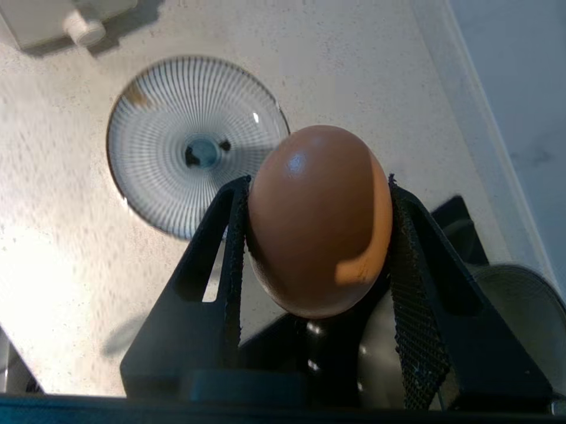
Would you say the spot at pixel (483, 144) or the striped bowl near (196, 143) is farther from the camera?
The spot at pixel (483, 144)
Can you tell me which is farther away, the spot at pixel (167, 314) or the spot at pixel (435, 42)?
The spot at pixel (435, 42)
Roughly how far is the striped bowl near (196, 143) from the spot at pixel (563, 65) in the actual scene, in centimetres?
41.6cm
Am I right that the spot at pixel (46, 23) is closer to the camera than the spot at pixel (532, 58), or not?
Yes
